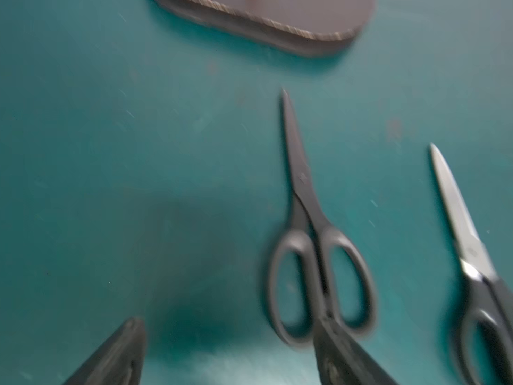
Robot, how far forward along the tool axis is the scissors seen at (494, 308) from your fingertips in mm?
43 mm
L/R offset to the scissors seen at (494, 308) from the tips in mm?
right: 172 mm
